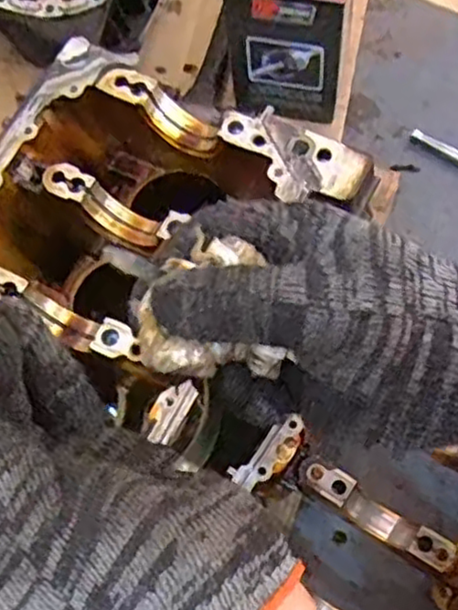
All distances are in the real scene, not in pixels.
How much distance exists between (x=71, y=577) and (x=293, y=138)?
0.422 metres

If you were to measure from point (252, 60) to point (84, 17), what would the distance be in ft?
0.570

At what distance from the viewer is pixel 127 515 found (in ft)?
0.606

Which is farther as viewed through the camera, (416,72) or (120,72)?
(416,72)

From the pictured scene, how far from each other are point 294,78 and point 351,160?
0.923ft

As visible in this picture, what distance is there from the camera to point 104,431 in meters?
0.244

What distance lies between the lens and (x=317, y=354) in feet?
0.765

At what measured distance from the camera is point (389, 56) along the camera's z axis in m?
0.874

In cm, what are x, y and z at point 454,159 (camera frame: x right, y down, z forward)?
(25.7, -16.1, 79.7)

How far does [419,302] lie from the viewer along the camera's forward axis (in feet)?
0.768

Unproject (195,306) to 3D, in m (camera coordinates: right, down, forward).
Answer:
(-0.011, 0.002, 0.242)

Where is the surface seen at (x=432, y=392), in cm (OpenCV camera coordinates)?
(7.2, 3.1, 23.9)

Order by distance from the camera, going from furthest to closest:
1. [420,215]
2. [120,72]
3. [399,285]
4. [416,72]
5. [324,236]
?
[416,72]
[420,215]
[120,72]
[324,236]
[399,285]

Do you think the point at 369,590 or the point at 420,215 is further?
the point at 420,215

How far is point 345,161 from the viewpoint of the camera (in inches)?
20.83

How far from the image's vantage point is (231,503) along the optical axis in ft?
0.695

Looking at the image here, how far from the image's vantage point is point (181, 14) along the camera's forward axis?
93.0cm

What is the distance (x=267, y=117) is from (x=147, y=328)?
342 millimetres

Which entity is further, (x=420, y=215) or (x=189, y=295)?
(x=420, y=215)

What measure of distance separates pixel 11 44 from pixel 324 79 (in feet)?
1.129

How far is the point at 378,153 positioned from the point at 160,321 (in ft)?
2.006

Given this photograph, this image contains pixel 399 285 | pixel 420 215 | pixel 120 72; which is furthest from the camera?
pixel 420 215

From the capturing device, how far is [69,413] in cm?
23.8
